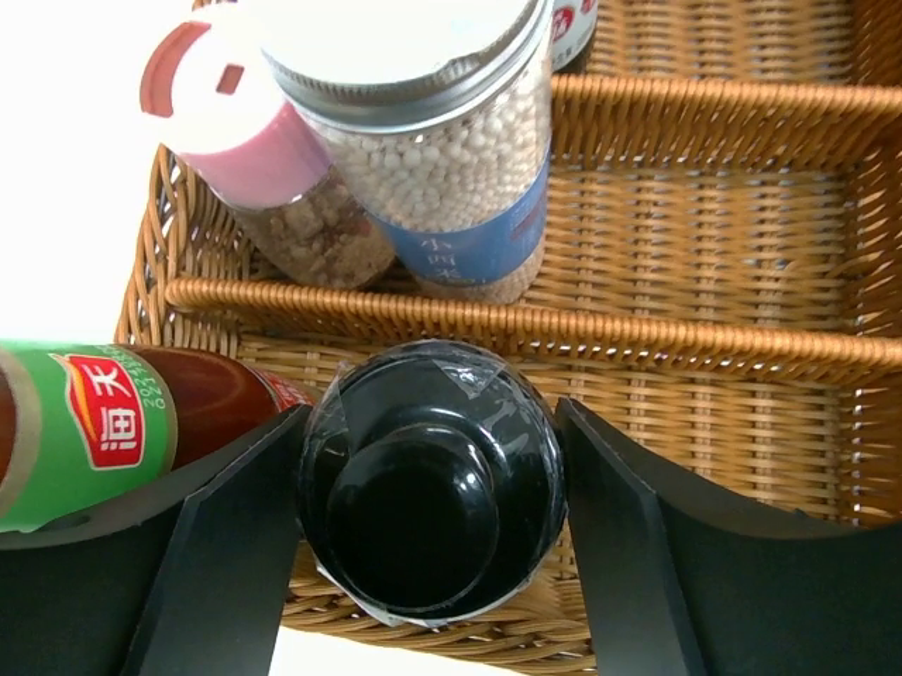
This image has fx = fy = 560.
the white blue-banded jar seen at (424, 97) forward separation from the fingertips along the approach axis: 1.2 cm
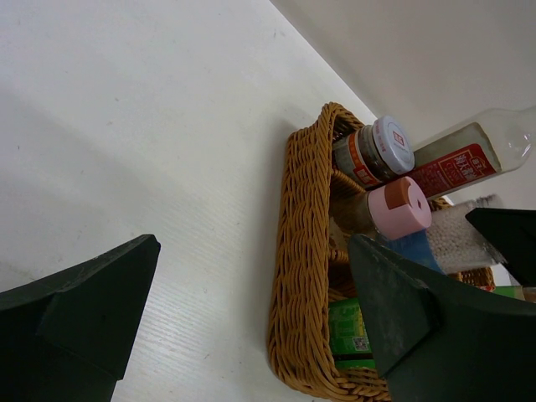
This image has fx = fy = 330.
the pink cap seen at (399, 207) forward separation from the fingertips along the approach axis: 8.2 cm
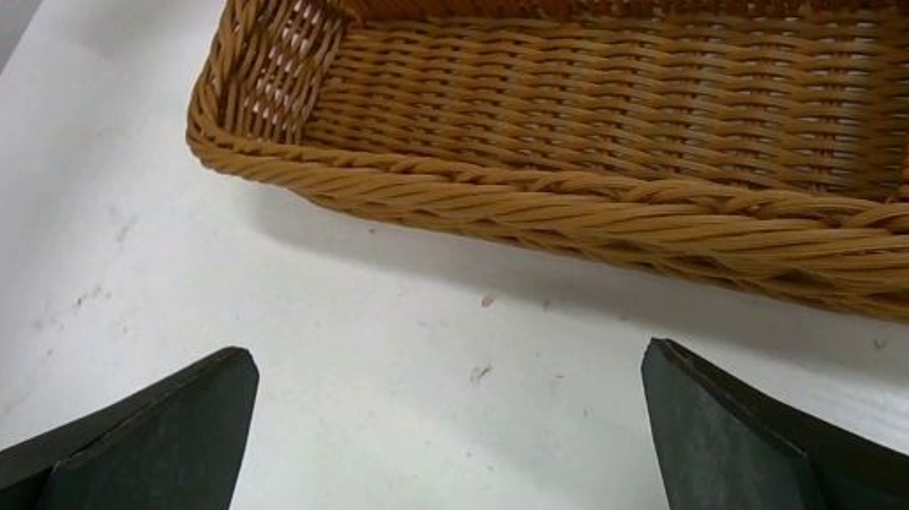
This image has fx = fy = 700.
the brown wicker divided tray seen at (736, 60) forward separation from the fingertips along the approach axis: 12.3 cm
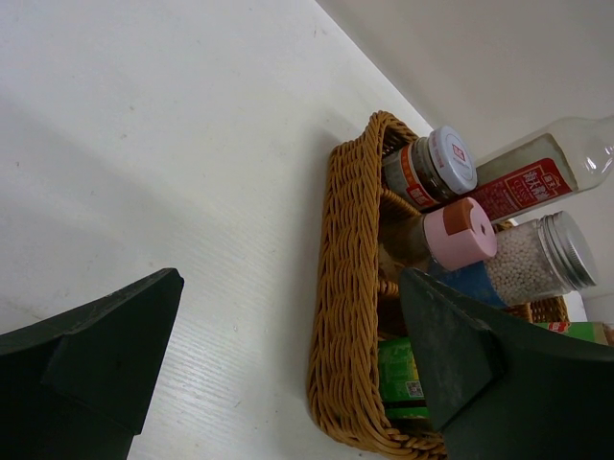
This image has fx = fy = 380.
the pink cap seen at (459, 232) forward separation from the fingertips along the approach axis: 8.3 cm
